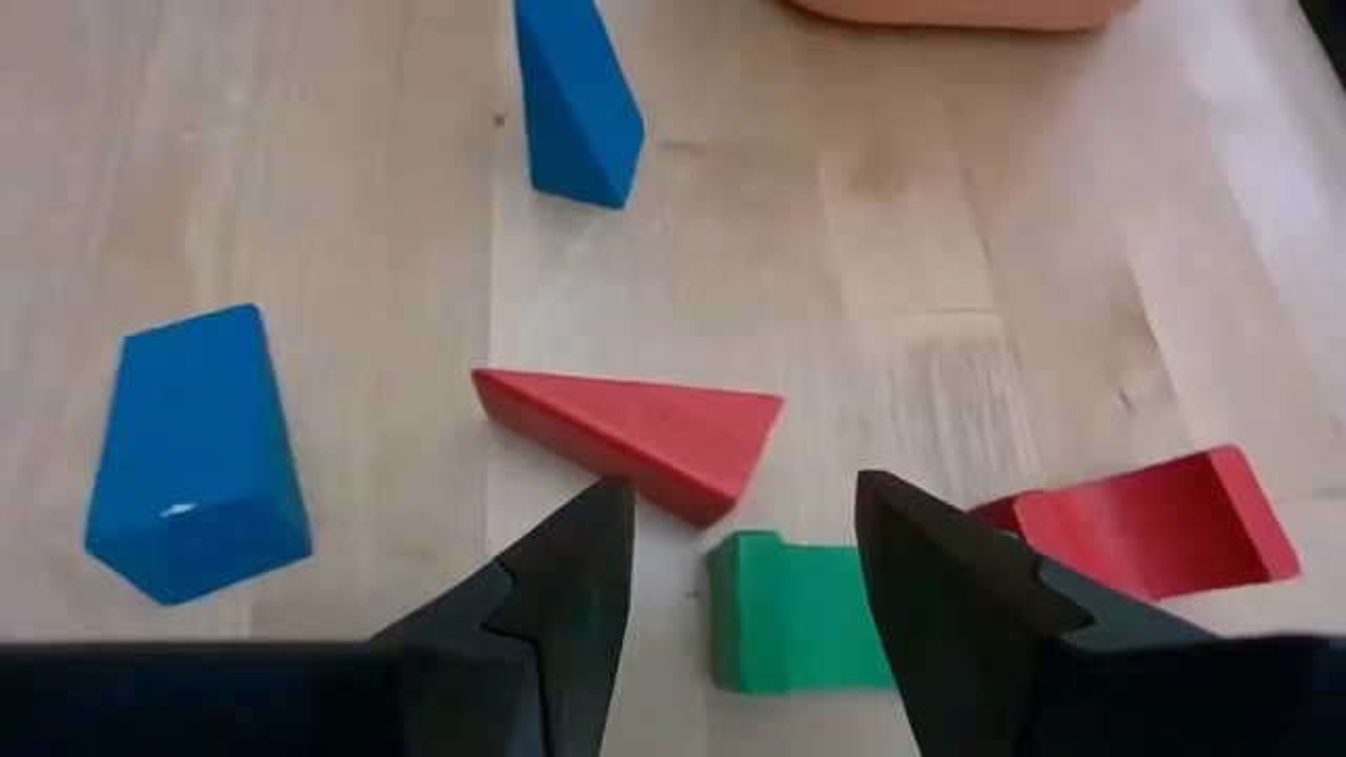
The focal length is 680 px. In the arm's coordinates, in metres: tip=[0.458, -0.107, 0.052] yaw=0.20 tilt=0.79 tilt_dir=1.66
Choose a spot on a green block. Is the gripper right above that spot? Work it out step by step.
Green block: at (789, 615)
Spot straight below the gripper: (697, 555)
Offset right in the picture ≈ 0.016 m
Offset up in the picture ≈ -0.015 m
Picture right, in the arm's axes = (cos(yaw), sin(yaw)) = (cos(0.20), sin(0.20)) = (0.980, 0.199)
Picture up, in the arm's axes = (-sin(yaw), cos(yaw)) = (-0.199, 0.980)
Move = offset right × picture right + offset up × picture up = 0.016 × (0.980, 0.199) + (-0.015) × (-0.199, 0.980) = (0.019, -0.012) m
New position = tip + move = (0.458, -0.107) + (0.019, -0.012) = (0.477, -0.119) m
Length of the move = √(0.019² + (-0.012)²) = 0.022 m
Lined up (within 0.02 m)? 0.022 ≥ 0.02, so no
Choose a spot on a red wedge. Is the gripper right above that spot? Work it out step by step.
Red wedge: at (631, 434)
Spot straight below the gripper: (697, 555)
Offset right in the picture ≈ -0.017 m
Offset up in the picture ≈ 0.019 m
Picture right, in the arm's axes = (cos(yaw), sin(yaw)) = (cos(0.20), sin(0.20)) = (0.980, 0.199)
Picture up, in the arm's axes = (-sin(yaw), cos(yaw)) = (-0.199, 0.980)
Move = offset right × picture right + offset up × picture up = -0.017 × (0.980, 0.199) + 0.019 × (-0.199, 0.980) = (-0.020, 0.015) m
New position = tip + move = (0.458, -0.107) + (-0.020, 0.015) = (0.438, -0.092) m
Length of the move = √((-0.020)² + 0.015²) = 0.025 m
Lined up (within 0.02 m)? 0.025 ≥ 0.02, so no
